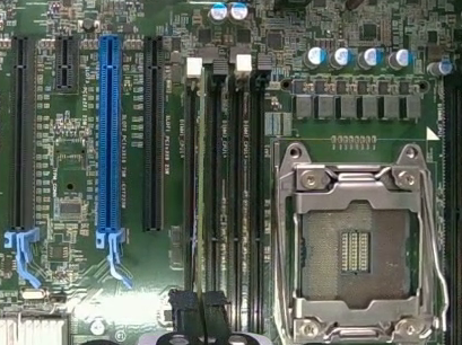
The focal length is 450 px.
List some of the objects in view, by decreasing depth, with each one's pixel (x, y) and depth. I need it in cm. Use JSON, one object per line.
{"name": "black PCI slot", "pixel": [154, 83], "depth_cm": 20.7}
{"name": "cylindrical capacitor", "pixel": [368, 59], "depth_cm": 20.6}
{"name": "cylindrical capacitor", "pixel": [314, 56], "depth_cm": 20.6}
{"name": "cylindrical capacitor", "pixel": [340, 56], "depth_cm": 20.6}
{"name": "cylindrical capacitor", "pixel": [399, 60], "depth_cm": 20.5}
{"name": "black PCI slot", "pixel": [23, 192], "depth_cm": 20.4}
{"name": "blue PCI slot", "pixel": [110, 232], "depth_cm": 20.1}

